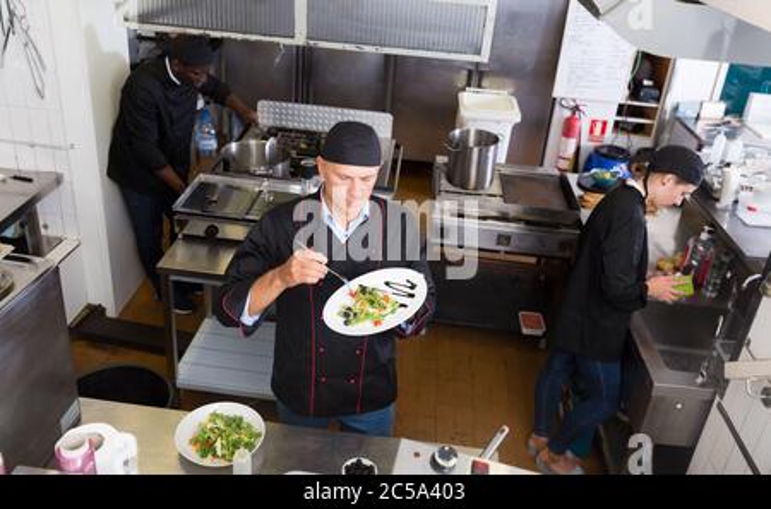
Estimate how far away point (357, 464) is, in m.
1.578
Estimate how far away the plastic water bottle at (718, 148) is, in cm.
360.0
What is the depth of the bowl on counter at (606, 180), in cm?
359.2
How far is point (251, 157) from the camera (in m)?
3.295
